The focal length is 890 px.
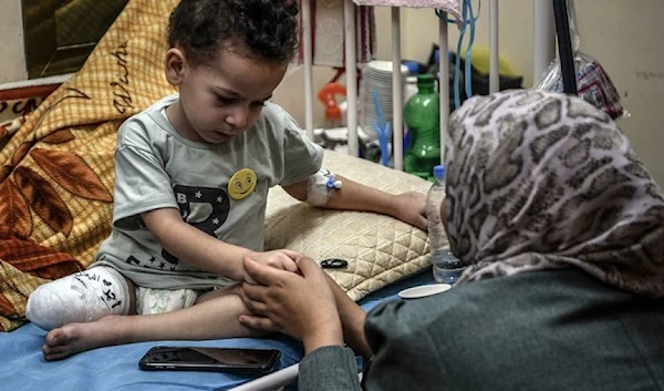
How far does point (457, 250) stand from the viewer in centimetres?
96

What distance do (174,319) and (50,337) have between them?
19 centimetres

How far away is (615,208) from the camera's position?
0.86 meters

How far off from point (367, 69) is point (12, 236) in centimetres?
114

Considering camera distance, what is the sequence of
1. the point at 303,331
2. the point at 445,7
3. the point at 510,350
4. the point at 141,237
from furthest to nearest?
the point at 445,7 → the point at 141,237 → the point at 303,331 → the point at 510,350

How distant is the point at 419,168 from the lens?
2219 millimetres

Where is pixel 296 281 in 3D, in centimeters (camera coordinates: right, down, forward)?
(-5, 12, 127)

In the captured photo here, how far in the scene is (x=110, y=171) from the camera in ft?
5.72

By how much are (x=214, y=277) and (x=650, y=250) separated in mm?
801

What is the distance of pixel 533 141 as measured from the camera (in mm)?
858

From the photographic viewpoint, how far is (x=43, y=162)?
1.72 m

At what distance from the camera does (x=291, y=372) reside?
120 cm

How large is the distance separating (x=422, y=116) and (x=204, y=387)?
47.3 inches

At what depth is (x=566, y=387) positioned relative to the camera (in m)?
0.84

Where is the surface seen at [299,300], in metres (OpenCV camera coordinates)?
(-0.05, 0.15, 1.25)

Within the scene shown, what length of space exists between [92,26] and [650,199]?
1.50 m

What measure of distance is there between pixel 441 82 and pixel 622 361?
3.55 ft

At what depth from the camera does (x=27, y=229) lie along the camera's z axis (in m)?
1.67

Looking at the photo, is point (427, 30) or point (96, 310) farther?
point (427, 30)

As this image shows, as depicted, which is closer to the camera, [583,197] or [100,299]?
[583,197]

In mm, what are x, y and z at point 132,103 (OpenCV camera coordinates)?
(-410, -188, 1834)

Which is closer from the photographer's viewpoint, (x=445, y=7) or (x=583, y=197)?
(x=583, y=197)

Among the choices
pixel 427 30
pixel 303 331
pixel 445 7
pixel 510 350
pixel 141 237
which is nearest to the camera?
pixel 510 350
